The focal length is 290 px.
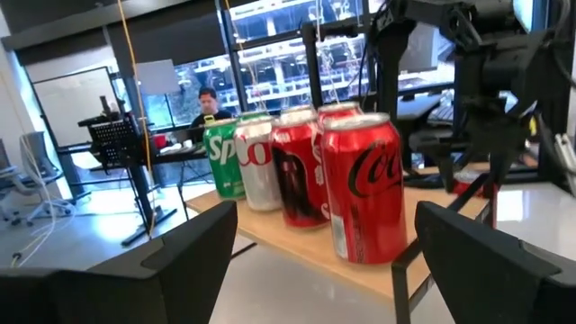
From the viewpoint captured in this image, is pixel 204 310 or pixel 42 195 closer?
pixel 204 310

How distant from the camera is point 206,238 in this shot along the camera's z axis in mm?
82

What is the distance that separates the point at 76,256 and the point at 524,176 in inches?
122.74

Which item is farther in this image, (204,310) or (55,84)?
(55,84)

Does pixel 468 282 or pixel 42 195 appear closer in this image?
pixel 468 282

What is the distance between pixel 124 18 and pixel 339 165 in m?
3.80

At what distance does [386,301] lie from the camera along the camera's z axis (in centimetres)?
21.4

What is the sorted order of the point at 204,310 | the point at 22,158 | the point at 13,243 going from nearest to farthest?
the point at 204,310, the point at 13,243, the point at 22,158

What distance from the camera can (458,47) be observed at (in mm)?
392

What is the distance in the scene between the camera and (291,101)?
127.20 inches

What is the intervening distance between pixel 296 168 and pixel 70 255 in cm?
307.5

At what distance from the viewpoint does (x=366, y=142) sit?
211 mm

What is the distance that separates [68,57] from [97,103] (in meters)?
0.61

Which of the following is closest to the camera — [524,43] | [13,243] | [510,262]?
[510,262]

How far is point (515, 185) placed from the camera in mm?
659

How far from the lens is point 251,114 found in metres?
0.41

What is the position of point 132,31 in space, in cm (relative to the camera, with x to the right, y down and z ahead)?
(-177.2, -149.3, 323.9)

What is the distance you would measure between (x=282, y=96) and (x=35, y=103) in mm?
3154

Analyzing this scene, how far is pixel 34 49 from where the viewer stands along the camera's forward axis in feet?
11.34

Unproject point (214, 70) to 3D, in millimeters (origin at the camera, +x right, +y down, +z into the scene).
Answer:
(-849, -1053, 3244)

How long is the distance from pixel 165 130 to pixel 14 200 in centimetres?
231.3

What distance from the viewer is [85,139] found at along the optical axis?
3.65 m

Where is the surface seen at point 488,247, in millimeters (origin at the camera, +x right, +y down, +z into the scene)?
(46, 19, 68)
